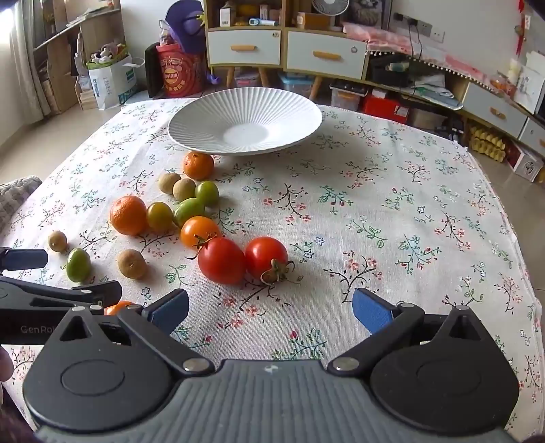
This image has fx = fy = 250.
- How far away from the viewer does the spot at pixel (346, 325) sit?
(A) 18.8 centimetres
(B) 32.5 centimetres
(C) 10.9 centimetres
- A
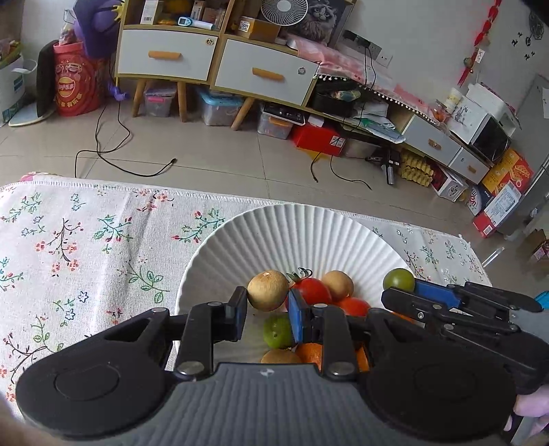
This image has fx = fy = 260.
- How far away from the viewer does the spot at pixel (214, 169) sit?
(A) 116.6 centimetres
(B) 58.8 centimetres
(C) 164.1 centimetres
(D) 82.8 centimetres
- D
